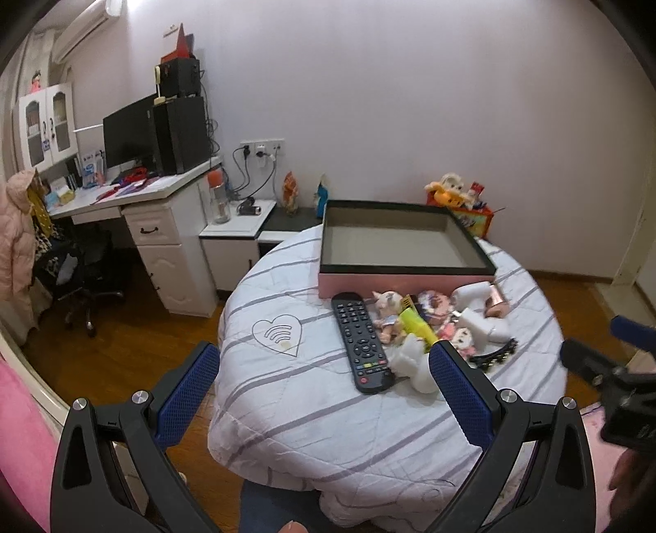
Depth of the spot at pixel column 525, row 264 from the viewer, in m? Somewhere near 1.457 metres.
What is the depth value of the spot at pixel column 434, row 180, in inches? Roughly 48.6 inches from the viewpoint.
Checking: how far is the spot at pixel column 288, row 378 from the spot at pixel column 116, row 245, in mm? It comes to 2333 millimetres.
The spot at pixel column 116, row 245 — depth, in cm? Looks like 170.6 centimetres.
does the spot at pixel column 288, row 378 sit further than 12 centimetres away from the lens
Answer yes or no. yes
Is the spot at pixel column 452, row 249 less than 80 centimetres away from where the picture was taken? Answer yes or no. yes
